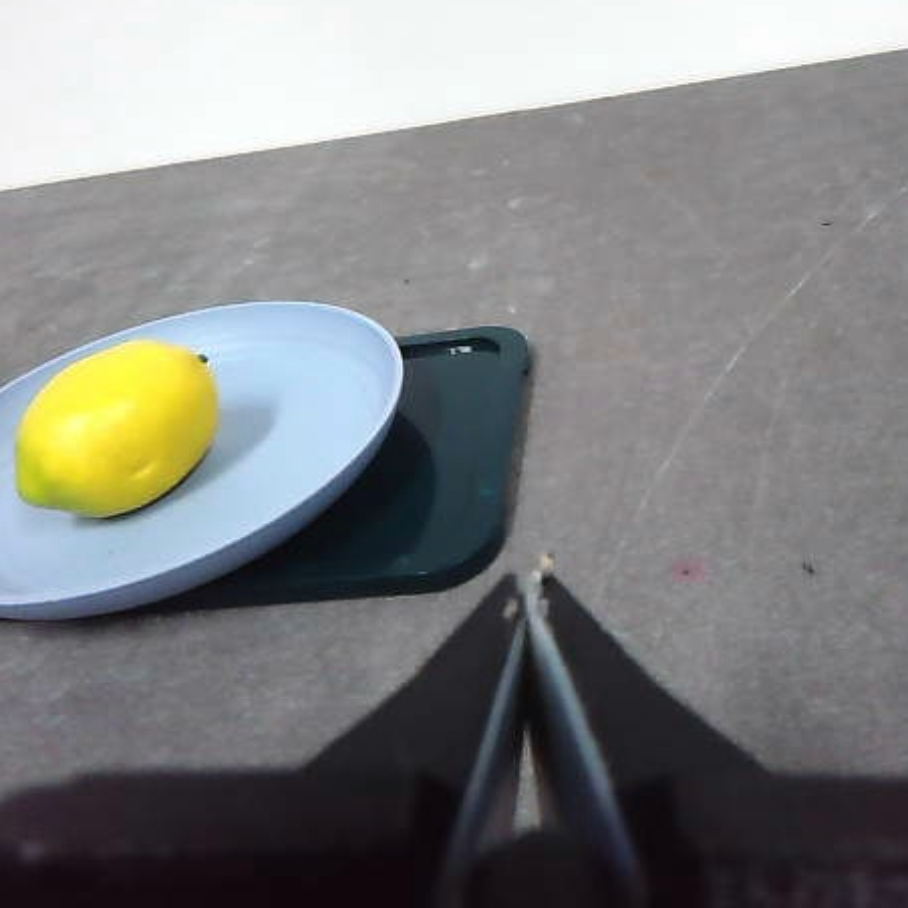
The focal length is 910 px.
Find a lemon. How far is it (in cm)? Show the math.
Position in the image: (119, 427)
Opposite edges: (116, 345), (116, 516)
Size in pixels = 516 − 345 = 171 px
Real size ≈ 6.5 cm
Depth = focal length × real size ÷ size in pixels = 910 × 6.5 ÷ 171 = 34.6 cm
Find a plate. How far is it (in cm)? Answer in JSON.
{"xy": [313, 415], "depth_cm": 37.8}
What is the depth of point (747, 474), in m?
0.319
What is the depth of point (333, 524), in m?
0.329
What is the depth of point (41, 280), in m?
0.582
